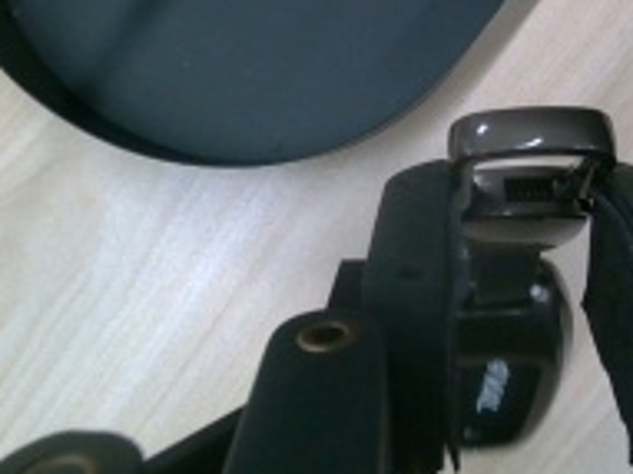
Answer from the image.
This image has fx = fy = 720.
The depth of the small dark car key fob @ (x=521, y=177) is 9.6 centimetres.
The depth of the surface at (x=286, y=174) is 21.5 centimetres.
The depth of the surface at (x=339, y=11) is 20.9 centimetres.
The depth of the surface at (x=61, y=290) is 22.7 centimetres.
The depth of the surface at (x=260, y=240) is 21.8 centimetres.
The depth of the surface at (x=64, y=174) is 22.3 centimetres.
